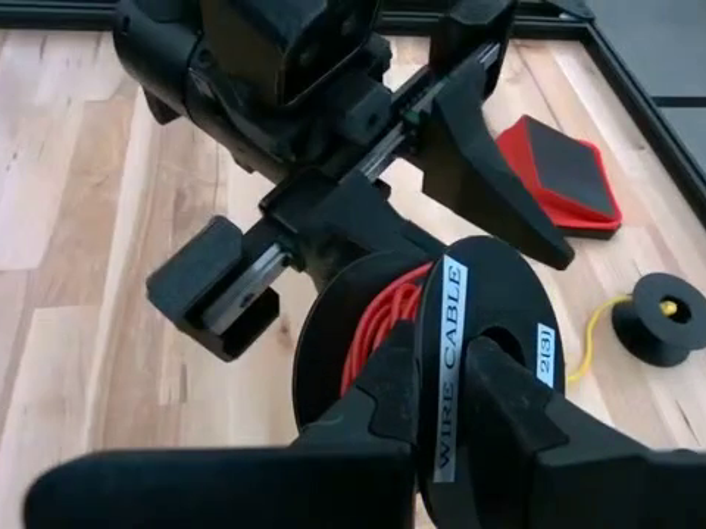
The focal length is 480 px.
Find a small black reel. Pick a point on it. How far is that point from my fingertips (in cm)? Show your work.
Where the fingertips would meet: at (440, 347), depth ≈ 10.9 cm
Small black reel: at (664, 322), depth ≈ 35.8 cm
Forward = object depth - fingertip depth = 35.8 - 10.9 = 24.9 cm
Right of the fingertips ≈ 19.4 cm
Down from the fingertips ≈ 2.4 cm
Total distance = √(forward² + right² + down²) = √(24.9² + 19.4² + 2.4²) = 31.7 cm
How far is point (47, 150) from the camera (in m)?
0.41
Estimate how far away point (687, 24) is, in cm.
237.4
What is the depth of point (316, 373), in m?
0.13
